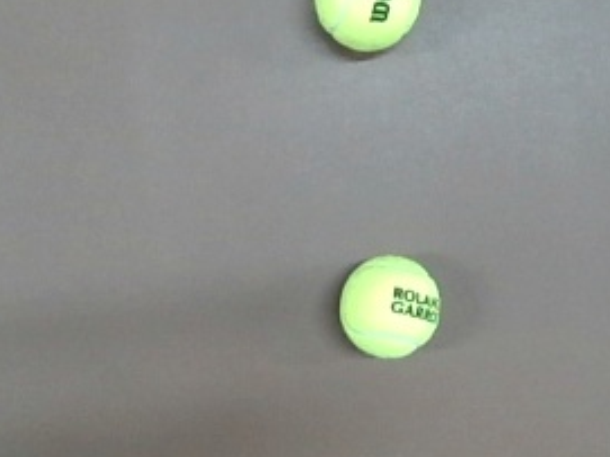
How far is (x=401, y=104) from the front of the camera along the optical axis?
1.994 ft

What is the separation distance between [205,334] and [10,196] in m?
0.17

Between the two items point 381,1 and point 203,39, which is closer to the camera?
point 381,1

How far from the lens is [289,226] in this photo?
618mm

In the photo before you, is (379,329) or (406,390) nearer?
(379,329)

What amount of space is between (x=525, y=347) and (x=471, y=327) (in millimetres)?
42

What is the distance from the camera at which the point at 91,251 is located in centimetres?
62.3

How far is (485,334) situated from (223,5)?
0.29m

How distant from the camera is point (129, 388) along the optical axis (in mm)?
631

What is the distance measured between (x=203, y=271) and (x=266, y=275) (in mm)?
45

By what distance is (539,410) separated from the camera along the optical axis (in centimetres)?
62.4

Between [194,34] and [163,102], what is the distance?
5.1 cm

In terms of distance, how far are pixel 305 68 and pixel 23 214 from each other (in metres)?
0.22

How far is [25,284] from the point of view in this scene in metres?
0.63

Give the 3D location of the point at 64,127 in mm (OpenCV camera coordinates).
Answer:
(-166, -69, 616)

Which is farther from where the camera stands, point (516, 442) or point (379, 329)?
point (516, 442)

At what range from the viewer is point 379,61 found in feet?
1.99

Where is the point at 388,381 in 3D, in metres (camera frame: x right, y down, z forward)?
(0.061, 0.111, 0.625)

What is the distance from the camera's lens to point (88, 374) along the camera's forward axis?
0.63 meters

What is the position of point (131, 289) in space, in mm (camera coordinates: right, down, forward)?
(-123, 44, 625)

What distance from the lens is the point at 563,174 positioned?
1.997 feet
